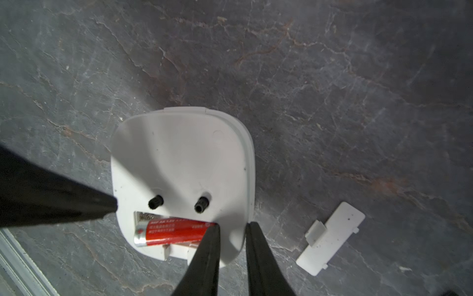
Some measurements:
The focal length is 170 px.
With respect to the fingers, the red battery near (171, 230) is located on the left.
